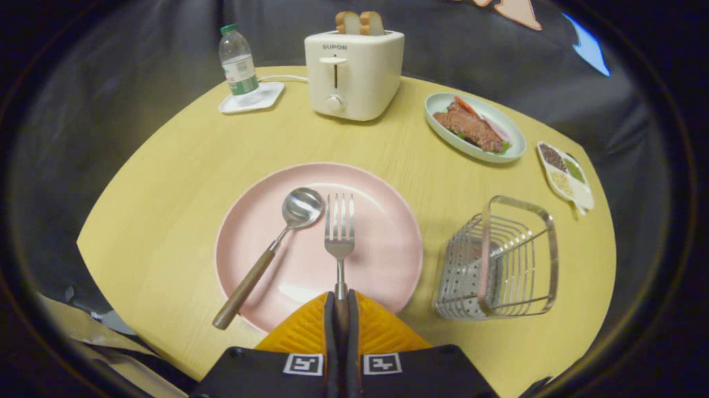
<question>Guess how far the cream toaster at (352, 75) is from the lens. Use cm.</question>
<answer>Approximately 26.6cm.</answer>
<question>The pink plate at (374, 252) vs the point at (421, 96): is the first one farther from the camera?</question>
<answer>No.</answer>
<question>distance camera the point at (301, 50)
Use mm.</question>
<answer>Approximately 544mm.</answer>
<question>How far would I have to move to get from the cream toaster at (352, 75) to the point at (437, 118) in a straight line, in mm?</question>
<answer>Approximately 163mm.</answer>
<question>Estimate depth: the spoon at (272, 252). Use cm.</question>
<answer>Approximately 19.5cm.</answer>
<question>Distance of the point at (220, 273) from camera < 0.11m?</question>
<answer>No.</answer>
